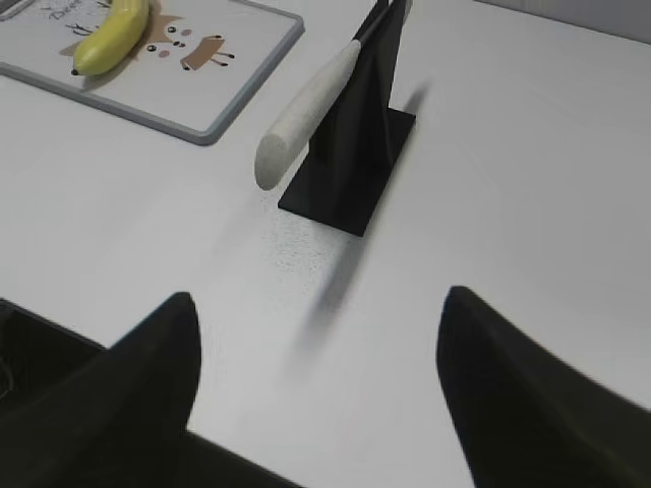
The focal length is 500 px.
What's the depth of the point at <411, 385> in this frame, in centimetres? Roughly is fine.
34

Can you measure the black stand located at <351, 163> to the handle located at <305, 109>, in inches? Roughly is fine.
5

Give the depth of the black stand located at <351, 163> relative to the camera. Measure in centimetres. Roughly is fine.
41

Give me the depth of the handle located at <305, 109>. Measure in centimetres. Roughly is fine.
29

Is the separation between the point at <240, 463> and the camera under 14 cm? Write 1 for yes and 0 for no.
0

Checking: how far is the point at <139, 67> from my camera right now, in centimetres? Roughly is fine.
52

